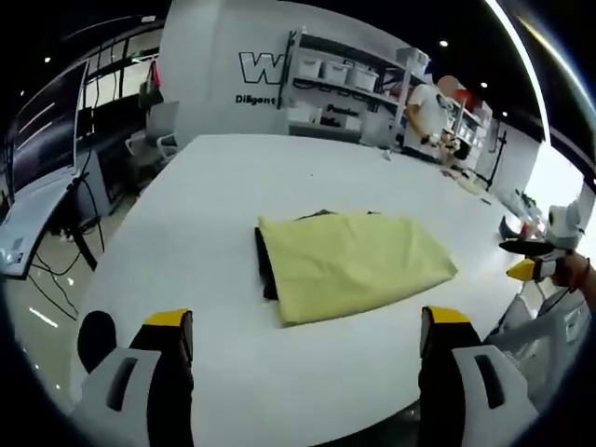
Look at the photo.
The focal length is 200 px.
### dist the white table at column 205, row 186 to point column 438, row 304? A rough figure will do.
56 cm

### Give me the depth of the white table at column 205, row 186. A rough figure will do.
45 cm

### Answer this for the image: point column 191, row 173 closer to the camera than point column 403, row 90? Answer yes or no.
yes

